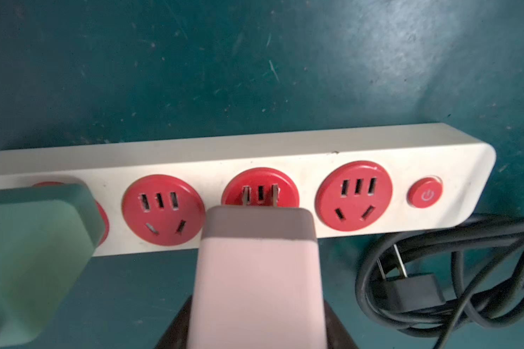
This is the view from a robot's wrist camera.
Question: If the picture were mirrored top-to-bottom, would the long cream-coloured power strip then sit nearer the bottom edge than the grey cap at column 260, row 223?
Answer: Yes.

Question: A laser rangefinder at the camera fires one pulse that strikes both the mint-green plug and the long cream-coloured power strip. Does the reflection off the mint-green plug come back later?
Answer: No.

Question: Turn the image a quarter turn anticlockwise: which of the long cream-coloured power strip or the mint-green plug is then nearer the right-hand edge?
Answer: The mint-green plug.

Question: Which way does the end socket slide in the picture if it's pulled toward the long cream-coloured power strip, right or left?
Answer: Right.

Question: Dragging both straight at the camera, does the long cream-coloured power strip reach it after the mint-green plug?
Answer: Yes.

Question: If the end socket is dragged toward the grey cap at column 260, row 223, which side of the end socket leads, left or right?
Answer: Right.

